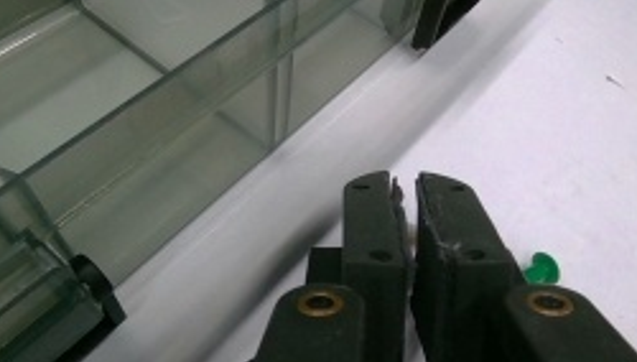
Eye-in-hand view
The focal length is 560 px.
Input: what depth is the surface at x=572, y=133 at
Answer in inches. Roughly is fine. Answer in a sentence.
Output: Looking through the camera, the surface at x=572, y=133 is about 5 inches away.
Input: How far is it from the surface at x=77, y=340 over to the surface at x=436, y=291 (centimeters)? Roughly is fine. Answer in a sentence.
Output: As the crow flies, the surface at x=77, y=340 to the surface at x=436, y=291 is 5 centimeters.
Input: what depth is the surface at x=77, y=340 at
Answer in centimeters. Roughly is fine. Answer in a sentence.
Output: The camera is separated from the surface at x=77, y=340 by 8 centimeters.
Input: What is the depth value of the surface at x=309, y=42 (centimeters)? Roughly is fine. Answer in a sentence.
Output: The distance from the camera to the surface at x=309, y=42 is 10 centimeters.
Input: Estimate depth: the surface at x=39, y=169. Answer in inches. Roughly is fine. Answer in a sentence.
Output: Measured from the camera, the surface at x=39, y=169 is 3 inches away.
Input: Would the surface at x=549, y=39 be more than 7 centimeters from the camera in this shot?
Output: Yes.
